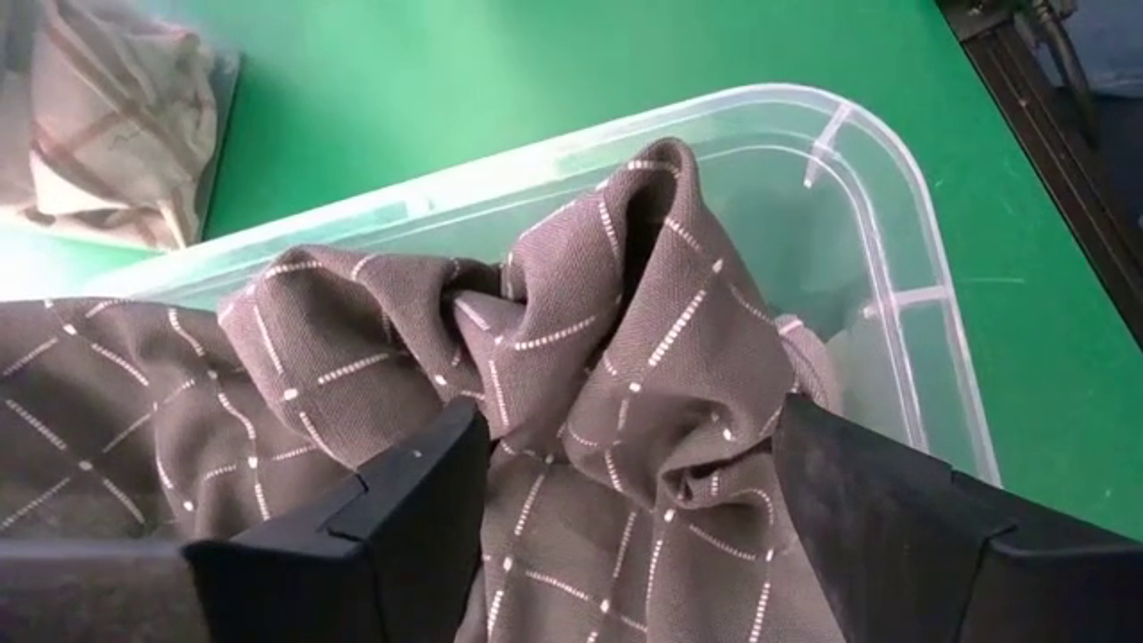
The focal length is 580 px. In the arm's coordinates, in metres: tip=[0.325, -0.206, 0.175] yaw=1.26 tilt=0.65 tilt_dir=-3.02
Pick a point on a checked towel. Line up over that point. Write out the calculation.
Checked towel: at (608, 340)
Going straight down, the gripper lands at: (664, 437)
Error right in the picture ≈ -0.011 m
Error up in the picture ≈ 0.023 m
Picture right, in the arm's axes = (cos(yaw), sin(yaw)) = (cos(1.26), sin(1.26)) = (0.306, 0.952)
Picture up, in the arm's axes = (-sin(yaw), cos(yaw)) = (-0.952, 0.306)
Move = error right * picture right + error up * picture up = -0.011 * (0.306, 0.952) + 0.023 * (-0.952, 0.306) = (-0.025, -0.003) m
New position = tip + move = (0.325, -0.206) + (-0.025, -0.003) = (0.300, -0.209) m
Distance to move = sqrt((-0.025)^2 + (-0.003)^2) = 0.025 m
Lined up before the move (within 0.02 m)? 0.025 >= 0.02, so no
